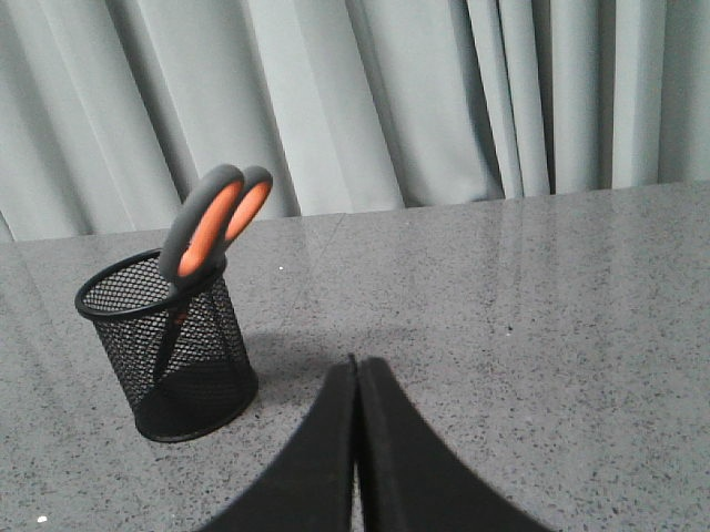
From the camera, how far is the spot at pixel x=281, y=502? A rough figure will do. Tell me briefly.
The spot at pixel x=281, y=502 lies at roughly 0.07 m from the camera.
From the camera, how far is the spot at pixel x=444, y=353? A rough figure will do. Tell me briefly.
The spot at pixel x=444, y=353 lies at roughly 0.37 m from the camera.
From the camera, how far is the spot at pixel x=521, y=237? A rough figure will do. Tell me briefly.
The spot at pixel x=521, y=237 lies at roughly 0.51 m from the camera.
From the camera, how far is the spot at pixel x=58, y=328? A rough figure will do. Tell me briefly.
The spot at pixel x=58, y=328 lies at roughly 0.50 m from the camera.
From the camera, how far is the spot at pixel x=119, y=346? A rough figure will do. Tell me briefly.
The spot at pixel x=119, y=346 lies at roughly 0.31 m from the camera.
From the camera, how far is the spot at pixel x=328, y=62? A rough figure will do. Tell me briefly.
The spot at pixel x=328, y=62 lies at roughly 0.58 m from the camera.
